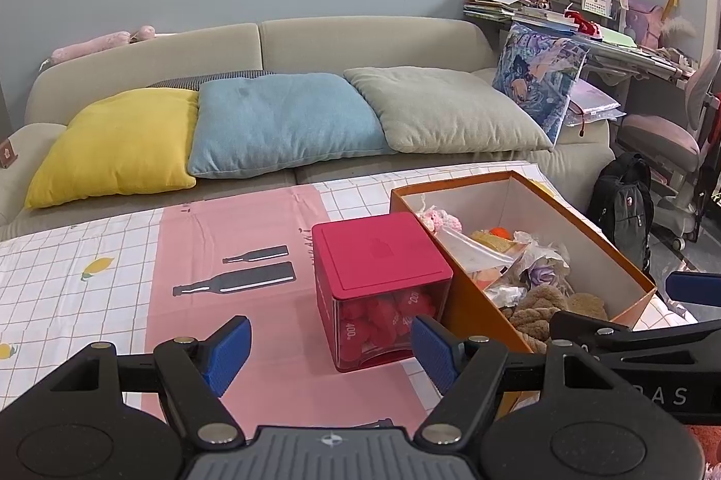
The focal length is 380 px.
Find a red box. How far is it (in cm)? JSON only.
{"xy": [381, 272], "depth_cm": 35.0}
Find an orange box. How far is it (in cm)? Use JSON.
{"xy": [509, 201], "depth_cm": 54.7}
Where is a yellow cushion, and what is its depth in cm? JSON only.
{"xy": [129, 143], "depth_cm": 69.8}
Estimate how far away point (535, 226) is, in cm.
50.1
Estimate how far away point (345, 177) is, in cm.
80.0
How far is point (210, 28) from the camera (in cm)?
124.0
